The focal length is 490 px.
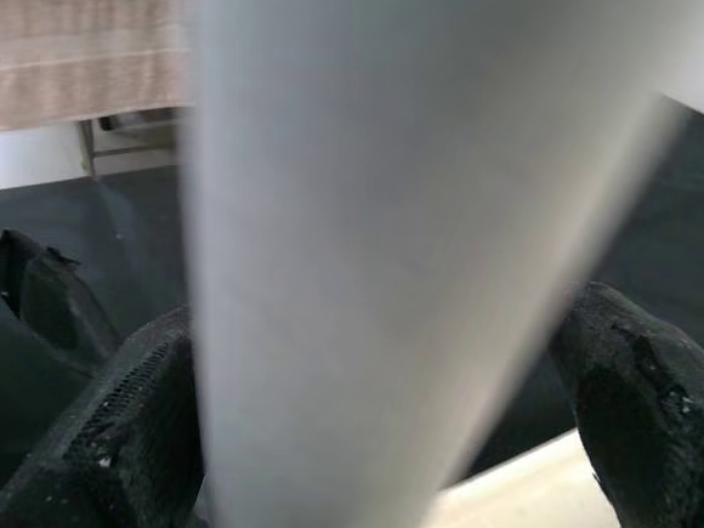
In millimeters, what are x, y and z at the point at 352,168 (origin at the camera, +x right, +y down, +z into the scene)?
(0, -9, 48)

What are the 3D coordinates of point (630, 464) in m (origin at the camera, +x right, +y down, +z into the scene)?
(0.038, 0.027, 0.066)

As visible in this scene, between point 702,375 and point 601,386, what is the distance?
13 millimetres

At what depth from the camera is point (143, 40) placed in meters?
0.622

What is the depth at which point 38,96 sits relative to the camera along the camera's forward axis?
58.4 cm

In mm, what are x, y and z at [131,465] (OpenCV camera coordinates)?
(-27, 25, 61)

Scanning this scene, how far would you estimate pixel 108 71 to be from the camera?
0.618m

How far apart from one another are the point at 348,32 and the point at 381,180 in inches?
0.54

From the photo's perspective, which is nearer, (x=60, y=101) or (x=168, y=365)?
(x=168, y=365)

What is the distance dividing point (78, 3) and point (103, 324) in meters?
0.542

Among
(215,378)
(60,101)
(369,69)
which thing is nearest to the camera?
(369,69)

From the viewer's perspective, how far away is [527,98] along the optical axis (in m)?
0.046

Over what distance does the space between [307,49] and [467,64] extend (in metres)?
0.014

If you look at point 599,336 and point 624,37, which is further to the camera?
point 599,336

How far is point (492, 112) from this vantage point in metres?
0.046

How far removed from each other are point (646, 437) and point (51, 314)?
7.40 inches

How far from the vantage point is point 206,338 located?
6.3 centimetres

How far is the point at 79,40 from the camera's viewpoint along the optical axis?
1.890ft

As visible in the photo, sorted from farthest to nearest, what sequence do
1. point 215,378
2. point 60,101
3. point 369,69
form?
point 60,101 > point 215,378 > point 369,69

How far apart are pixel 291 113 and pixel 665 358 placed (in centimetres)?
5.9

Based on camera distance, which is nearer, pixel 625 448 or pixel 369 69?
pixel 369 69

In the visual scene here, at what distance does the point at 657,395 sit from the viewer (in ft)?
0.210

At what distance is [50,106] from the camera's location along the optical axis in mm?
599
